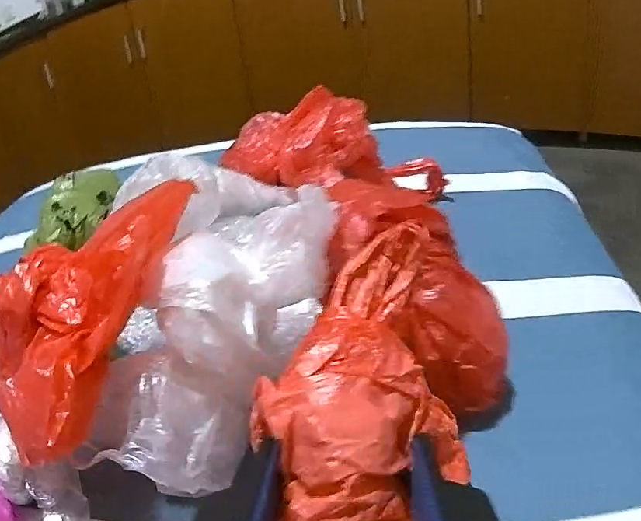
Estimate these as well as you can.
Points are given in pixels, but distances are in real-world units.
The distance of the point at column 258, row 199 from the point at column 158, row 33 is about 148.6 centimetres.
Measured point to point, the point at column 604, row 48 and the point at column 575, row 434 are 164.1 centimetres apart.
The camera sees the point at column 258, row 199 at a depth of 27.8 centimetres.
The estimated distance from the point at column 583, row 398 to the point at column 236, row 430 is 13.0 centimetres.
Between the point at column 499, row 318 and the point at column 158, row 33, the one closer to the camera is the point at column 499, row 318.
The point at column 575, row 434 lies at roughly 14.7 centimetres from the camera.
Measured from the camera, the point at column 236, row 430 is 14.5 centimetres away.
